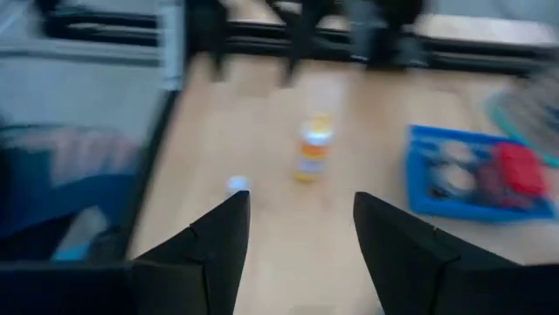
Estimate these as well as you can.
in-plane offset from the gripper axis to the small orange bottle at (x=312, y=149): 2.8 centimeters to the right and 5.2 centimeters down.
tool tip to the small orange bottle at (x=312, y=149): 22.1 centimeters.
